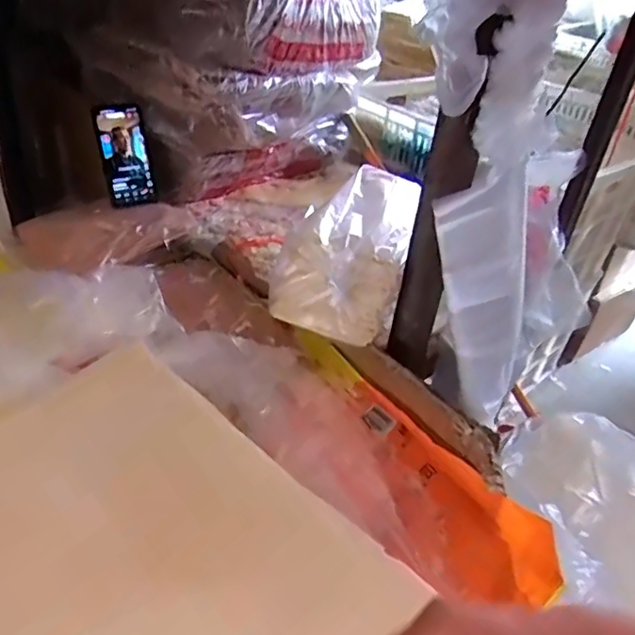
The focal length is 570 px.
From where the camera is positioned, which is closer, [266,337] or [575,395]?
[266,337]

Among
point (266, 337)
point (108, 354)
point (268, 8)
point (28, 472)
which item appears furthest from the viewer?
point (268, 8)

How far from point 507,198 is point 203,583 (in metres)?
0.50

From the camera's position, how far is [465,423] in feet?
1.83

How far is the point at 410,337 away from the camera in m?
0.67

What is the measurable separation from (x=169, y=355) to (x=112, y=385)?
0.277 ft

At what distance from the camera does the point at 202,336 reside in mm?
702

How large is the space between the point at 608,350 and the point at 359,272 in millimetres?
1351

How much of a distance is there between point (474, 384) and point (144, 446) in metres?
0.36

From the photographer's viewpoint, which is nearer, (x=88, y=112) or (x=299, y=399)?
(x=299, y=399)

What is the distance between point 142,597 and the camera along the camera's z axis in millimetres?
593

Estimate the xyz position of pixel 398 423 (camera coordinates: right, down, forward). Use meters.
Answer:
(0.097, 0.126, 0.673)

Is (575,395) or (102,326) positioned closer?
(102,326)

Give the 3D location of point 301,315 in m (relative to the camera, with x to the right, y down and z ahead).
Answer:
(-0.018, -0.003, 0.647)

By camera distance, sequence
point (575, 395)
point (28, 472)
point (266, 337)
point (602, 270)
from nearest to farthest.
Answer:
point (28, 472) → point (266, 337) → point (602, 270) → point (575, 395)

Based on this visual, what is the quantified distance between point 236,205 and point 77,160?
0.27 metres

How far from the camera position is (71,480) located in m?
0.61

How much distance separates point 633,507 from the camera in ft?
2.72

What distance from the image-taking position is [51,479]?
60.5 cm

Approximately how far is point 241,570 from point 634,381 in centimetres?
148.4

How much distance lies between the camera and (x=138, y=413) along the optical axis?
2.086 feet

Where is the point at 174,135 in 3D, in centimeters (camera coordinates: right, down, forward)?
(-22.8, -29.1, 90.7)

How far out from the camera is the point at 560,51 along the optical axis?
1.57 metres
